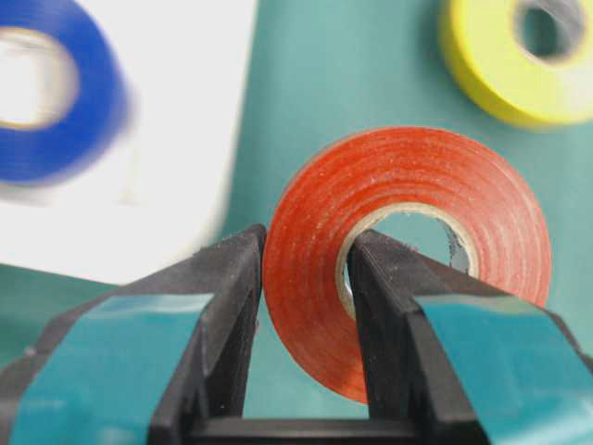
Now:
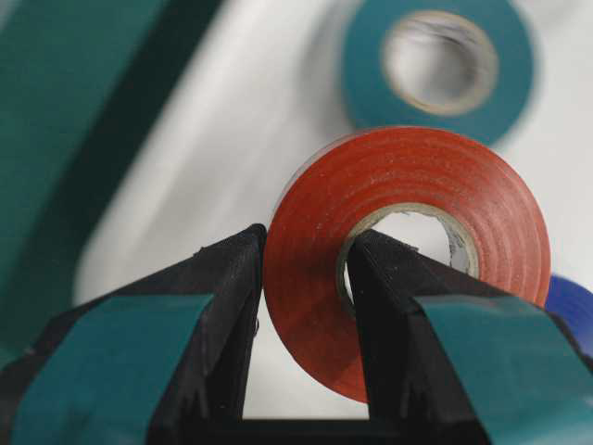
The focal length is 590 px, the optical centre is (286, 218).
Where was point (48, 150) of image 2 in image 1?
out of view
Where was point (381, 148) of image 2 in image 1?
moved
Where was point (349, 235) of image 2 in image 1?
moved
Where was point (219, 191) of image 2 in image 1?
out of view
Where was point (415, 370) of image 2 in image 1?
on the gripper
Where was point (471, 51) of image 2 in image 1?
out of view
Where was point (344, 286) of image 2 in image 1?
moved
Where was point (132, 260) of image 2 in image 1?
out of view
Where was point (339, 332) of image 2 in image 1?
moved
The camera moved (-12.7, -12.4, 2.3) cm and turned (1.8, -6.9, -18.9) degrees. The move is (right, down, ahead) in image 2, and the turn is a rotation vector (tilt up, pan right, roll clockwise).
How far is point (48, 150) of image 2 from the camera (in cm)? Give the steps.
Same point in image 1: out of view, so can't triangulate
Estimated depth ≈ 22.2 cm
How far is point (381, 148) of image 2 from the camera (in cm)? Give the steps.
Same point in image 1: it moved, so can't triangulate
Estimated depth ≈ 13.5 cm
